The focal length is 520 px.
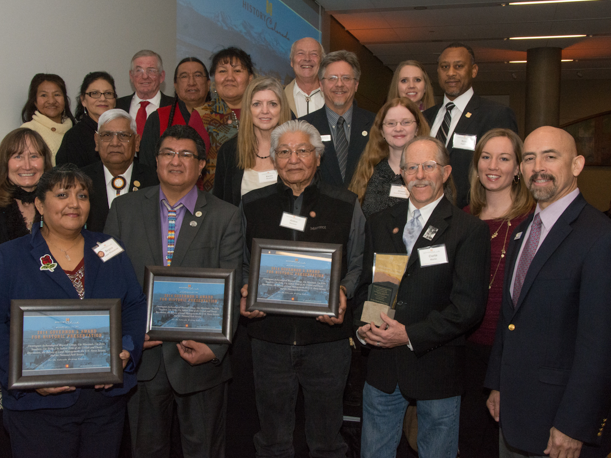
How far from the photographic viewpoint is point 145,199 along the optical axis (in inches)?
110

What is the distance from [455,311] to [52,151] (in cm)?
301

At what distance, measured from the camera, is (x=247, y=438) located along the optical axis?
3.45 meters

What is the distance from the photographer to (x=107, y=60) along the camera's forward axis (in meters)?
4.96

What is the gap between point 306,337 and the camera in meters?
2.69

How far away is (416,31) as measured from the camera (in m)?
11.5

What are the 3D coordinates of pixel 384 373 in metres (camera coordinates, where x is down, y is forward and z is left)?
(0.72, 2.62, -0.39)

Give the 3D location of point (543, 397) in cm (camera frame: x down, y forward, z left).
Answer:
(68, 212, -96)

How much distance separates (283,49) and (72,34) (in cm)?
427

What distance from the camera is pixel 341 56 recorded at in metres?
3.91

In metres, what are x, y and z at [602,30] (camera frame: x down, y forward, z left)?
(-4.23, 11.22, -6.31)

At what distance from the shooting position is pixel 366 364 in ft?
11.8

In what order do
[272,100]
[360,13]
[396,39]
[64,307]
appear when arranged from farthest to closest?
1. [396,39]
2. [360,13]
3. [272,100]
4. [64,307]

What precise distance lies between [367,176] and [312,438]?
5.32 feet

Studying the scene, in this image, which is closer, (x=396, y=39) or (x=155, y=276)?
(x=155, y=276)

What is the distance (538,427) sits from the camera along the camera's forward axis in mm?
2144

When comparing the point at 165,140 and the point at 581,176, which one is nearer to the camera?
the point at 165,140

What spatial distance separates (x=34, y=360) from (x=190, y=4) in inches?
193

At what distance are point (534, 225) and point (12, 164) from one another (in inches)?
111

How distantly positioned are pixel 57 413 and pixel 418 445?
5.54ft

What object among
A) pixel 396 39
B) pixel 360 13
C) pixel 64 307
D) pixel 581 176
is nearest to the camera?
pixel 64 307

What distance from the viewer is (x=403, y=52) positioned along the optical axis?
44.0 feet
